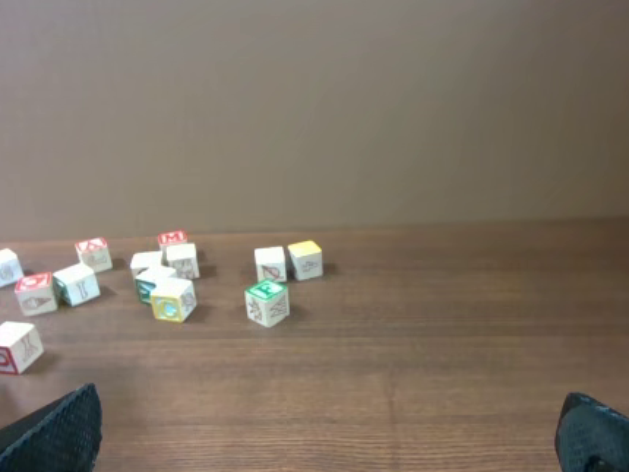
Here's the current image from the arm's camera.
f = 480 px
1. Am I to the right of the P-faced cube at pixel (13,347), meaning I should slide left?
yes
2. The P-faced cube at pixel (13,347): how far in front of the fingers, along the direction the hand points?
around 23.6 cm
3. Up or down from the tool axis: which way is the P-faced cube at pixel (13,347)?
down
